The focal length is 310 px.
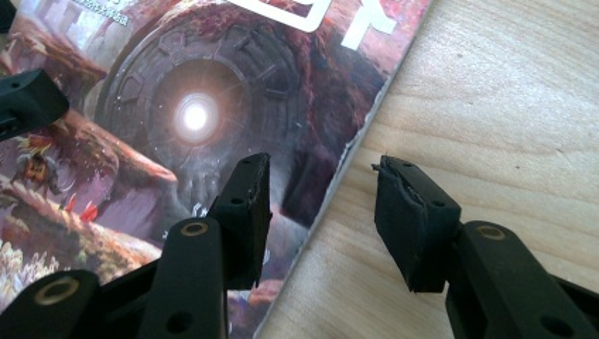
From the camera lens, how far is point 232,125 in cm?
12.9

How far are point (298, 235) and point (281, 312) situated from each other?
34 mm

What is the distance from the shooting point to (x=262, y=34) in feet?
0.413

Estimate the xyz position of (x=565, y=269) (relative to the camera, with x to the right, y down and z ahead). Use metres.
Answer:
(0.089, 0.033, 0.102)

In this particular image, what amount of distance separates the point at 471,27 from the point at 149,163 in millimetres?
140

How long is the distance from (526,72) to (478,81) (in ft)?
0.048

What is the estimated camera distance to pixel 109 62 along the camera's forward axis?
14.4 centimetres

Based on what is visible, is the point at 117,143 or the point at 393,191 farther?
the point at 117,143

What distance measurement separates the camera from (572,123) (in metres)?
0.100

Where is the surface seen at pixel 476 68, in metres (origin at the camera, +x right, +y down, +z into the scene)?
(0.062, -0.035, 0.107)

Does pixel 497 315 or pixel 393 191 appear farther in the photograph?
pixel 393 191

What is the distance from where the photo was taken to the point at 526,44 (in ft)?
0.338

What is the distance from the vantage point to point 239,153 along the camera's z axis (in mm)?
120

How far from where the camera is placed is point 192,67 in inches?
5.26

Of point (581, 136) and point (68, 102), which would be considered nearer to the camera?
point (581, 136)

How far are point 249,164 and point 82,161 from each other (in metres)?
0.104

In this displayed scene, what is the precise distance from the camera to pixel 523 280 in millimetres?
54

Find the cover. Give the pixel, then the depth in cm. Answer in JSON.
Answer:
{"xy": [197, 106], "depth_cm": 13.3}
